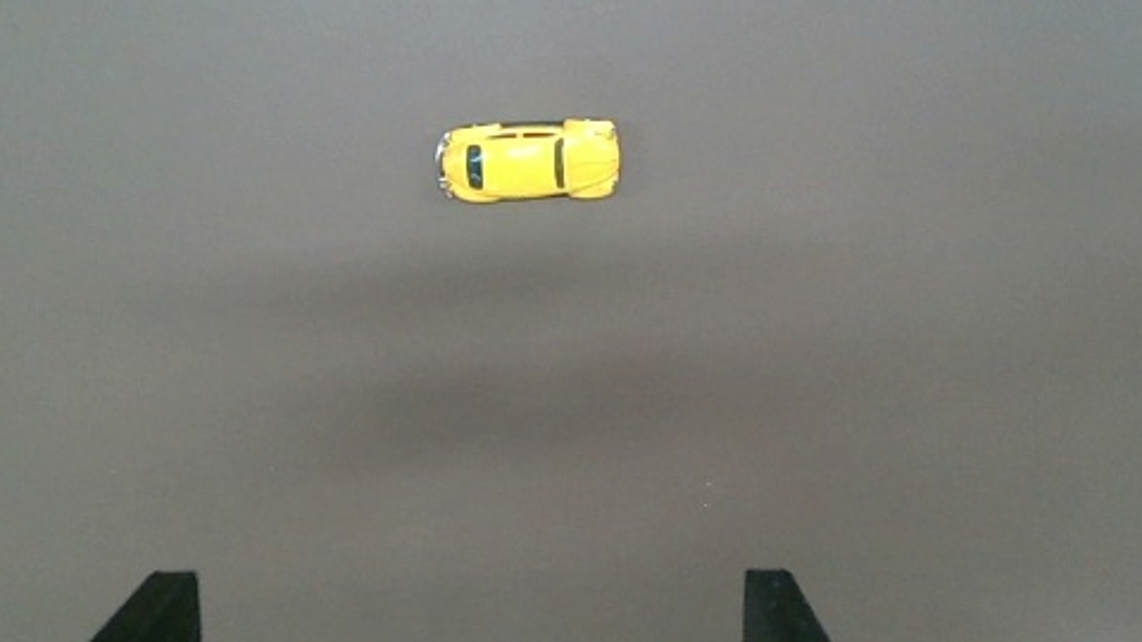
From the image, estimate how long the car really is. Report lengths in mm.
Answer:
Looks like 108 mm.
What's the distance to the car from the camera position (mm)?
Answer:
Estimated at 533 mm.
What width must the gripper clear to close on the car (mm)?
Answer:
That'd be about 45 mm.
